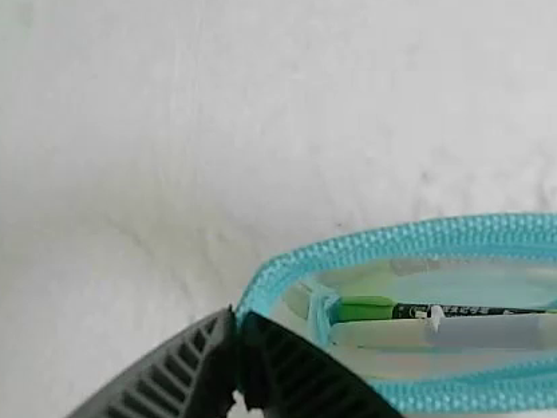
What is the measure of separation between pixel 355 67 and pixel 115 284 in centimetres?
16.0

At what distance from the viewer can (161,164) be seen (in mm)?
303

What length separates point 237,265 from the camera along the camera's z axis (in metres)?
0.296

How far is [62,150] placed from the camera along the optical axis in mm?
307

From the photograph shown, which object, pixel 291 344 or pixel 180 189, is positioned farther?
pixel 180 189

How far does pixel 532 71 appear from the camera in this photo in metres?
0.293

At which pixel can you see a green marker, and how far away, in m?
[370,310], 0.194 m

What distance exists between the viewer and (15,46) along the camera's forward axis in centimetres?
31.5

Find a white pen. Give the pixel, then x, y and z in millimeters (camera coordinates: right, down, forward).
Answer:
(469,332), at (57, 37, 182)

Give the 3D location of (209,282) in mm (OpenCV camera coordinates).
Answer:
(-34, 36, 296)

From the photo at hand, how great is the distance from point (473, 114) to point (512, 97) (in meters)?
0.020

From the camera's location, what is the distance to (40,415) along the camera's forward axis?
0.295 metres

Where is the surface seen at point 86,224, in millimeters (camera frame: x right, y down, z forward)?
(-97, 8, 303)

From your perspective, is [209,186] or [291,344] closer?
[291,344]

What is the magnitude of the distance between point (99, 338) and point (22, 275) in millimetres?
51

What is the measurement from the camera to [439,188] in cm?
29.2

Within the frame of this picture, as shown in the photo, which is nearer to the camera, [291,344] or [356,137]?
[291,344]

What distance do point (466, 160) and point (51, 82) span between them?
0.699 ft

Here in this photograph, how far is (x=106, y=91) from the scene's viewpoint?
308mm
